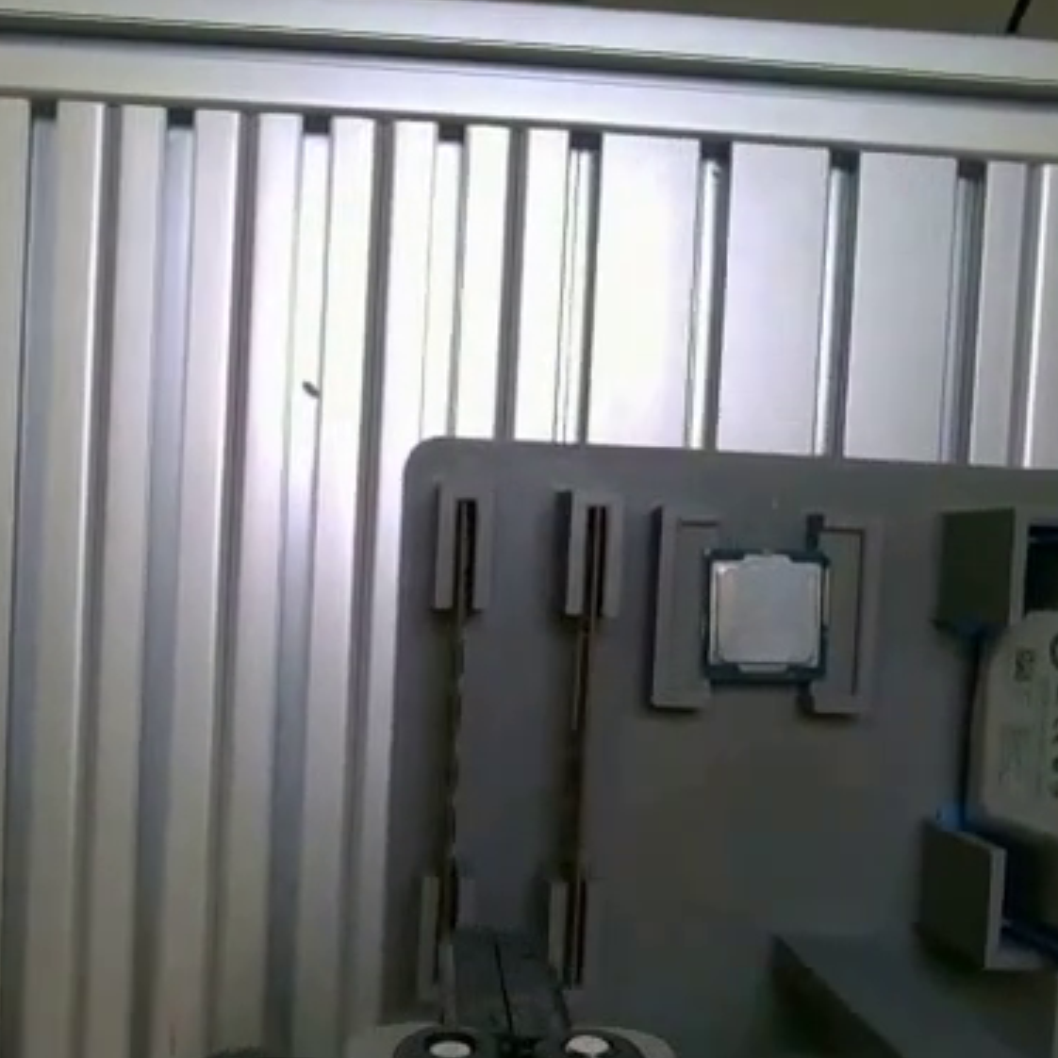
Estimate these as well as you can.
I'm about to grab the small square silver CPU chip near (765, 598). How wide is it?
~3.4 cm.
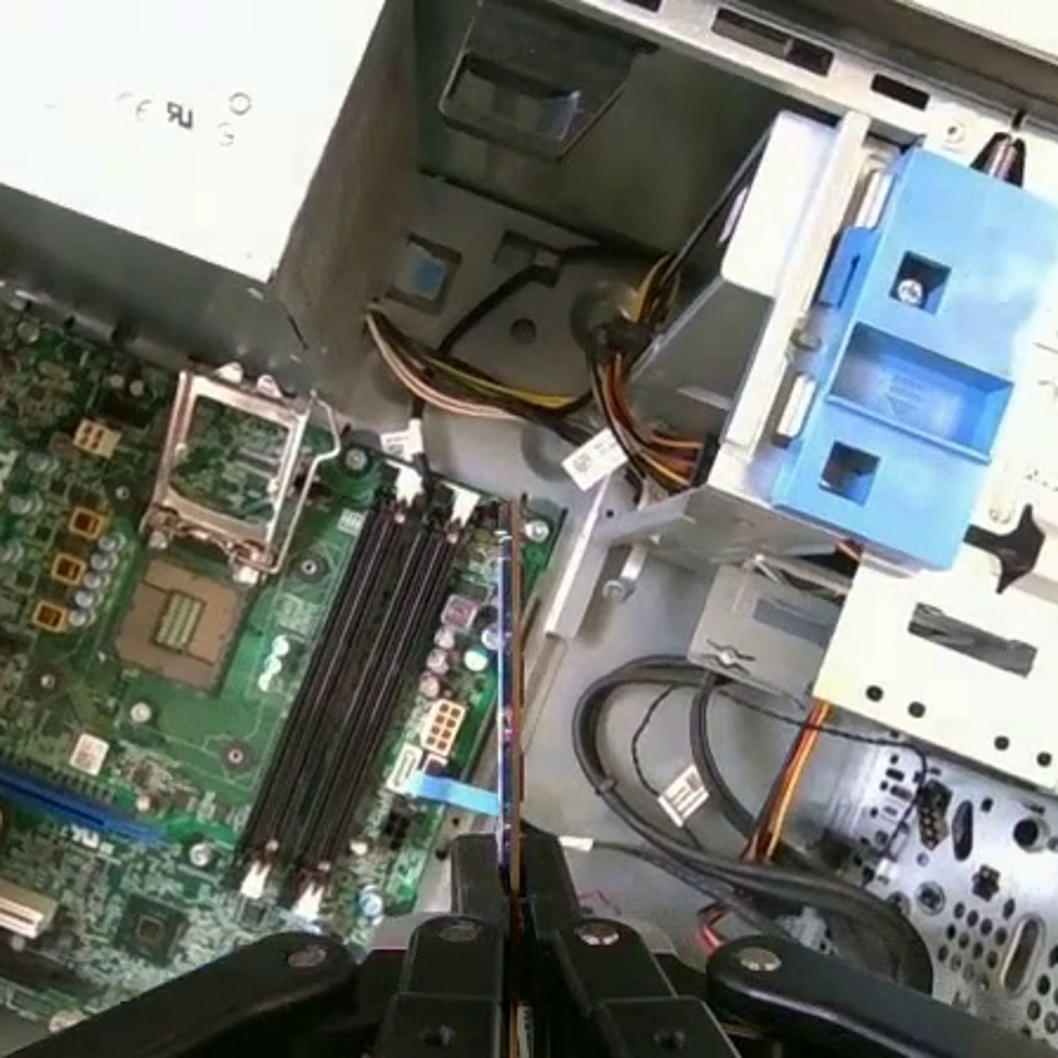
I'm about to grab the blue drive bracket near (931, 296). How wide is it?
~4.3 cm.
